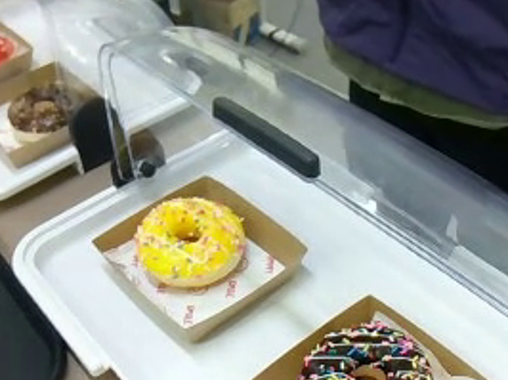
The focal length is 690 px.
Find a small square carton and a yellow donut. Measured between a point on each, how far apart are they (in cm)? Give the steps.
Small square carton: at (191, 312), depth ≈ 55.8 cm
Yellow donut: at (191, 239), depth ≈ 60.0 cm
Gap in the image plane ≈ 5.9 cm
Depth gap = 60.0 - 55.8 = 4.2 cm
Distance = sqrt(gap in the image plane^2 + depth gap^2) = sqrt(5.9^2 + 4.2^2) = 7.2 cm
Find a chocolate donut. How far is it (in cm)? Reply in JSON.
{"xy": [365, 379], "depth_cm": 46.6}
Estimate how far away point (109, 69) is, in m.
0.560
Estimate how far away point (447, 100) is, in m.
0.706
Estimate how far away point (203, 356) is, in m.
0.533
